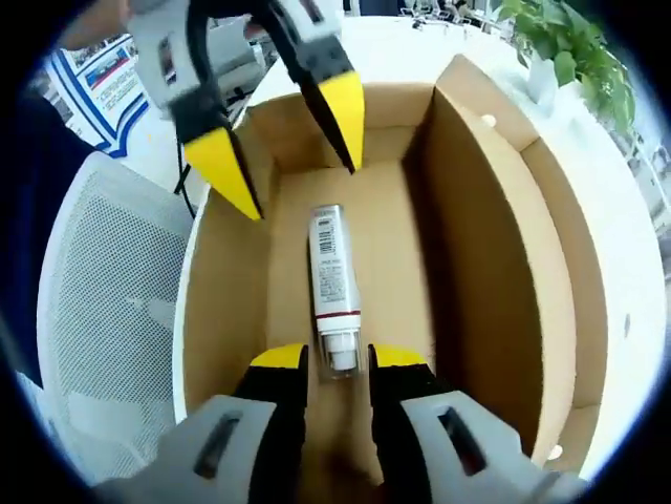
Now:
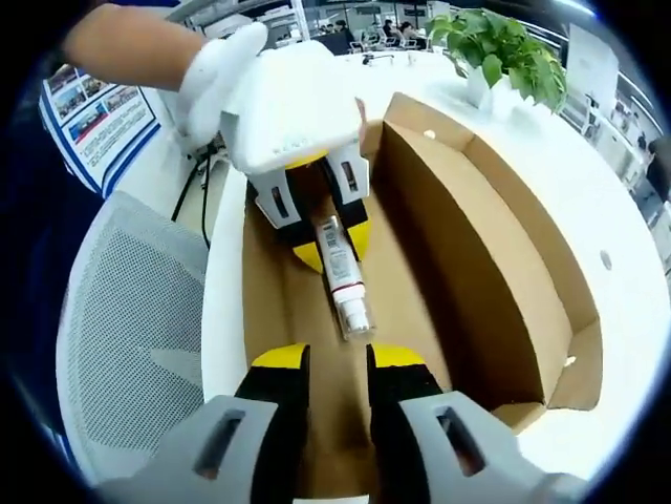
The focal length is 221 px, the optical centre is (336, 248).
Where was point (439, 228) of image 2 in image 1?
[481, 263]
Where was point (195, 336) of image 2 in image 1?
[172, 308]
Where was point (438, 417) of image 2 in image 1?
on the gripper
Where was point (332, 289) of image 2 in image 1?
[317, 312]
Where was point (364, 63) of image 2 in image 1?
[414, 27]
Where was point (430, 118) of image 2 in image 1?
[494, 99]
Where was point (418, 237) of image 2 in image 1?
[448, 256]
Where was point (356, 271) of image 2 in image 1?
[353, 294]
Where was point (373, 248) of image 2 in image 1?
[386, 254]
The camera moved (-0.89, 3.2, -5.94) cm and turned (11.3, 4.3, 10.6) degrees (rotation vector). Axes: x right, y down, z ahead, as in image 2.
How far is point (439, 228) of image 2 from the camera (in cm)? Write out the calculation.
In image 1: (481, 263)
Lens distortion: too large to triangulate
Estimated depth ≈ 17.0 cm
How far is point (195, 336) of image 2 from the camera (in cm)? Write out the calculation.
In image 1: (172, 308)
Lens distortion: too large to triangulate
Estimated depth ≈ 23.2 cm
